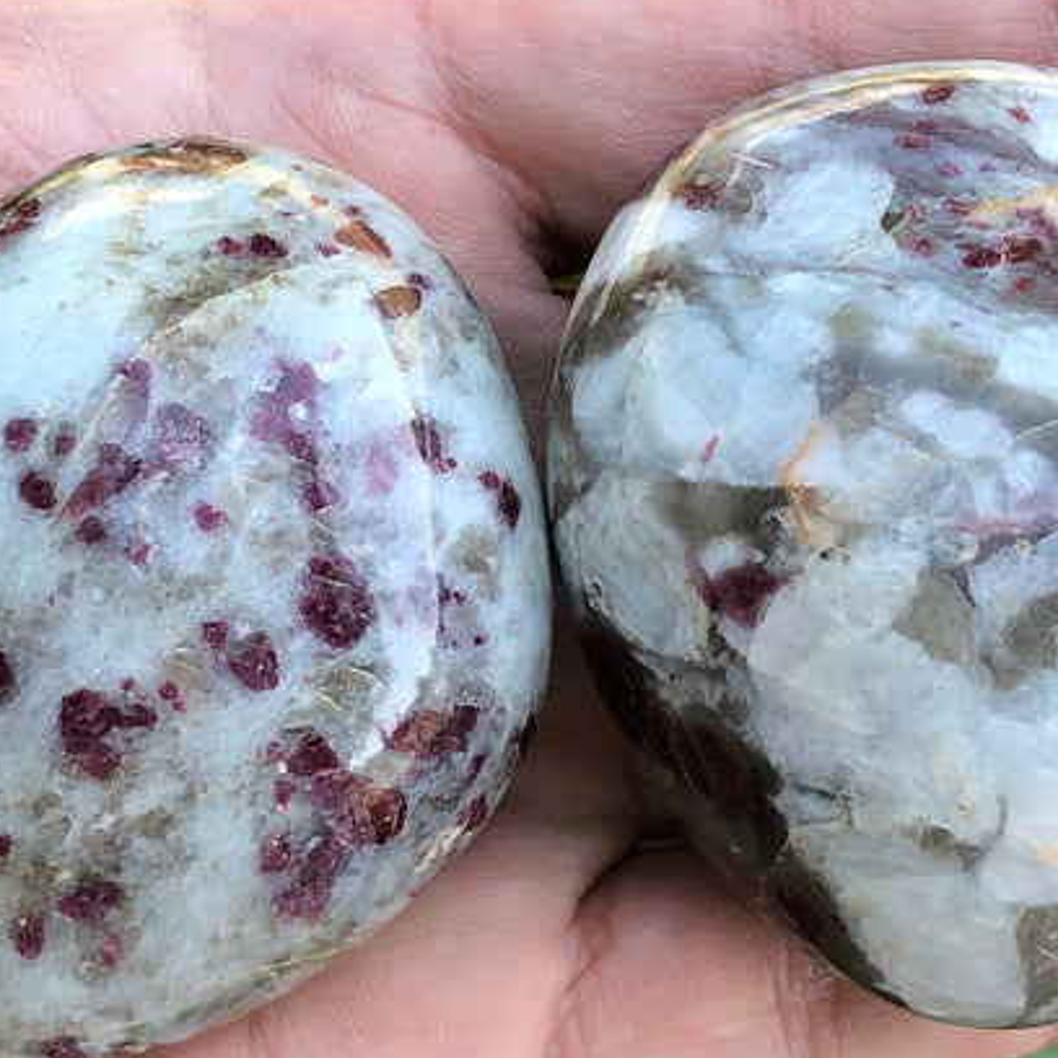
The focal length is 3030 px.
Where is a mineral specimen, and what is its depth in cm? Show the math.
Pixel: (945, 514)
Edges: (914, 71), (984, 1020)
Size in pixels = √((984 − 914)² + (1020 − 71)²) = 952 px
True size ≈ 6.5 cm
Distance from the camera = focal length × true size ÷ size in pixels = 3030 × 6.5 ÷ 952 = 20.7 cm
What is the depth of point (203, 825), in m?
0.20
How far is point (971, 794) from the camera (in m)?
0.20
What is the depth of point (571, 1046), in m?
0.23
